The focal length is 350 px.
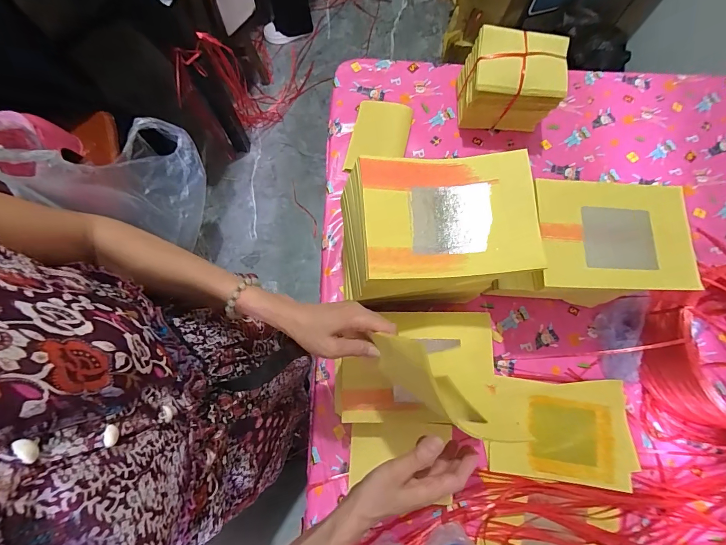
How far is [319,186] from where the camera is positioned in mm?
1489

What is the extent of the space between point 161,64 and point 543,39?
1.75 metres

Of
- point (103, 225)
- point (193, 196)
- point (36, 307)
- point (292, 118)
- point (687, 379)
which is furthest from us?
point (292, 118)

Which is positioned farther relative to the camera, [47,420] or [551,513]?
[551,513]

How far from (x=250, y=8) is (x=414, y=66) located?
892 millimetres

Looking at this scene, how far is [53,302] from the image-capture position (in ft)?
0.73

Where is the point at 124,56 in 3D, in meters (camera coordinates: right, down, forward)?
(-1.111, -1.004, 1.617)

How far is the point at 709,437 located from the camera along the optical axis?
60.7cm

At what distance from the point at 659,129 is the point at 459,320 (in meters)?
0.65

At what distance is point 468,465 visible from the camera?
39.4 cm

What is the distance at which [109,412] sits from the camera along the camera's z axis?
21.9 cm

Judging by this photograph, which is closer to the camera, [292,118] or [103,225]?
[103,225]

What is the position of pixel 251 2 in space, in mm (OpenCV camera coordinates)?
(-399, -970, 1247)

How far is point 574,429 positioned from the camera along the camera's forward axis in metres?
0.61

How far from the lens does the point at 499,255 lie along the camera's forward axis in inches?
17.43

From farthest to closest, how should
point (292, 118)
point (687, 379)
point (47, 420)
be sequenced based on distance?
point (292, 118), point (687, 379), point (47, 420)

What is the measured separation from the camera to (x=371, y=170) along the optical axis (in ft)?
1.45

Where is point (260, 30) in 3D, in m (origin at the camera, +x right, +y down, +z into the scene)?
(-0.460, -1.091, 1.566)

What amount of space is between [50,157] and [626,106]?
1.22 metres

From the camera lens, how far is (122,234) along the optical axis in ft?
1.18

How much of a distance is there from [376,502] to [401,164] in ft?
1.27

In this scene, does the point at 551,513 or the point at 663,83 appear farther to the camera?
the point at 663,83

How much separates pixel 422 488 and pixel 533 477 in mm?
334
